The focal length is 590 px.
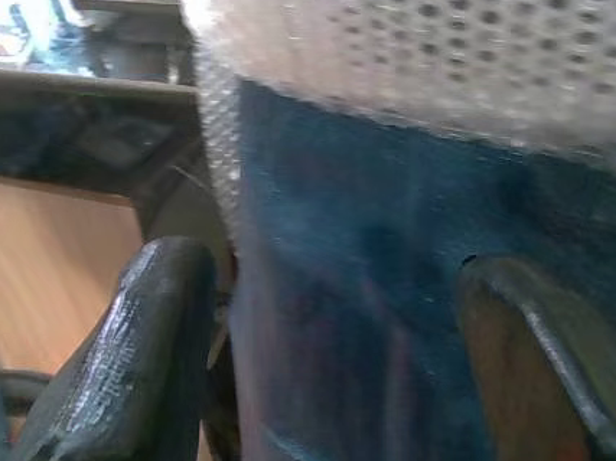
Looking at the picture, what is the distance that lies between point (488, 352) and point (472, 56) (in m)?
0.07

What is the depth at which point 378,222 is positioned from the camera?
186mm

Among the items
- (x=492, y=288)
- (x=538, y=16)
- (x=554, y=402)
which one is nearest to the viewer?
(x=554, y=402)

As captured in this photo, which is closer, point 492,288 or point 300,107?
point 492,288

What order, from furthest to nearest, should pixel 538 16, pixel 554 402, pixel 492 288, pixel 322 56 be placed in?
1. pixel 322 56
2. pixel 538 16
3. pixel 492 288
4. pixel 554 402

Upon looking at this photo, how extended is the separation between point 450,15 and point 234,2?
5.7 cm

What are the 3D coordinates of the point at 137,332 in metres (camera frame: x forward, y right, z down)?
(0.068, -0.020, 0.012)

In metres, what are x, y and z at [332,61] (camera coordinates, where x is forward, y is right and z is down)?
(0.149, 0.006, -0.043)

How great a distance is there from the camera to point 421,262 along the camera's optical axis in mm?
185

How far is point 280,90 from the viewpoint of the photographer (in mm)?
165

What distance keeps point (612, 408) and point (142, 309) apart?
5.3 cm

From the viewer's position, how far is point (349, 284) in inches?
8.16

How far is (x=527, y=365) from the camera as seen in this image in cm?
7.6

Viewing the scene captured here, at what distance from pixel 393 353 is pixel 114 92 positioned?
0.24 m

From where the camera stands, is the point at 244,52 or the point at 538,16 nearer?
the point at 538,16

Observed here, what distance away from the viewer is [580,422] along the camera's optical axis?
63 mm

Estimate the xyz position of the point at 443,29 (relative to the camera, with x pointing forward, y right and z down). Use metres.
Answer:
(0.129, 0.030, -0.044)

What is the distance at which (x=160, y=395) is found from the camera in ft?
0.20

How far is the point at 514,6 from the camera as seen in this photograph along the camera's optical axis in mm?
119

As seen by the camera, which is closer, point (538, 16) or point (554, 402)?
point (554, 402)

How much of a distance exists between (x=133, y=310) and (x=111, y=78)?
1.042 feet

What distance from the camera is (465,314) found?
0.11 meters
